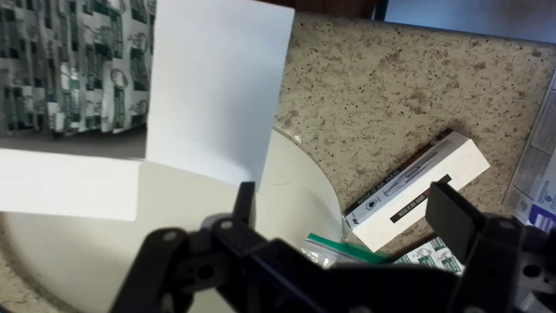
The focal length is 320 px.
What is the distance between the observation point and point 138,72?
0.669 ft

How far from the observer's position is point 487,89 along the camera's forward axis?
1.148ft

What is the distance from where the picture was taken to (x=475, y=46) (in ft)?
1.097

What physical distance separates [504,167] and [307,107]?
0.252 m

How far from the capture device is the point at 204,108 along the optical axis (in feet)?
0.540

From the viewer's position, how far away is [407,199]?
0.342 metres

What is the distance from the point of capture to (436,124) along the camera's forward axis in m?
0.361

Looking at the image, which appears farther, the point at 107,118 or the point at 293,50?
the point at 293,50

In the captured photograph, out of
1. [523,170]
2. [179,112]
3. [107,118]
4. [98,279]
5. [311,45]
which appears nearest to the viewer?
[179,112]

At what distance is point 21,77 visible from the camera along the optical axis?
187 millimetres

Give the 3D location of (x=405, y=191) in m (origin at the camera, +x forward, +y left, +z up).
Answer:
(0.339, -0.133, -0.037)

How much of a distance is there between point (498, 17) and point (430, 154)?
0.156 m

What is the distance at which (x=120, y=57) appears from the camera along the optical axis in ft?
0.625

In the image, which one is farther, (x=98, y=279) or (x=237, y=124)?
(x=98, y=279)

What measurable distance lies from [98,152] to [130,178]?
2.5 centimetres

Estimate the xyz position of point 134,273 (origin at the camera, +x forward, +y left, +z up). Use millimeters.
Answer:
(91, 41, -33)

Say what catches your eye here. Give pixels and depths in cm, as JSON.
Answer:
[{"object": "slim white box", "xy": [404, 200], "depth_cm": 34.2}]

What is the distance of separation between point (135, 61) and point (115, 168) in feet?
0.227
